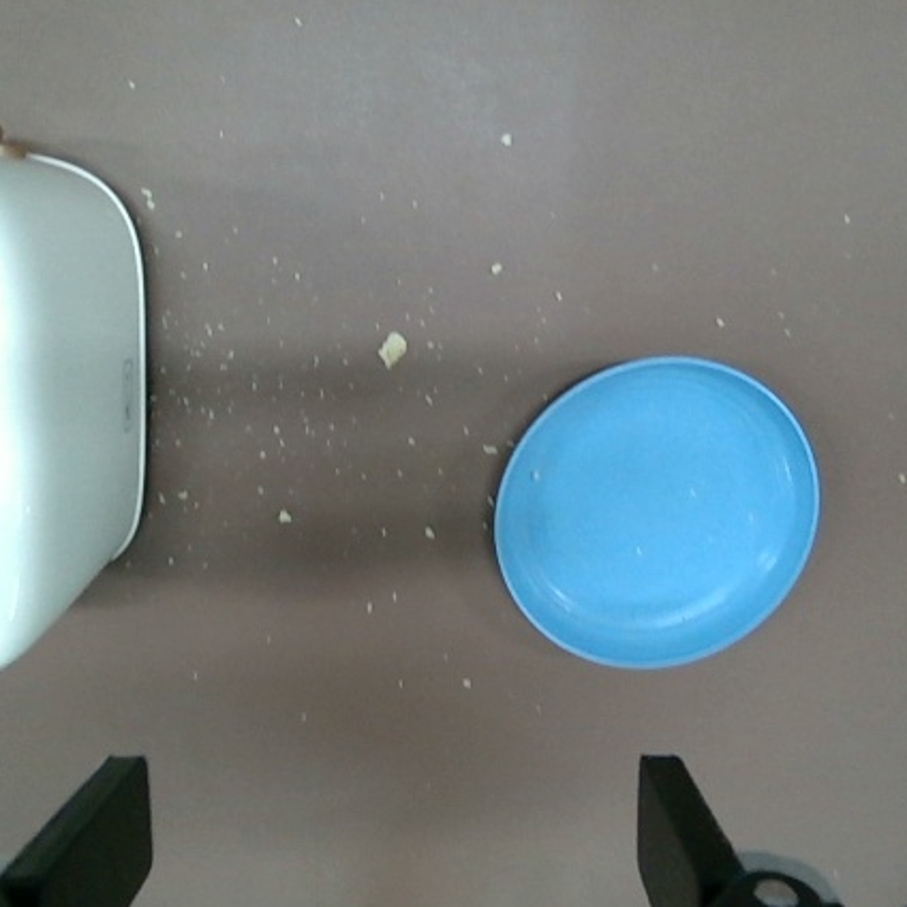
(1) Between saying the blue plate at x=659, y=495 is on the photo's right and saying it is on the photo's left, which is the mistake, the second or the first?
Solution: The second
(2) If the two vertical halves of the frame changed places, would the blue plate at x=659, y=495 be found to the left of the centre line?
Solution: Yes
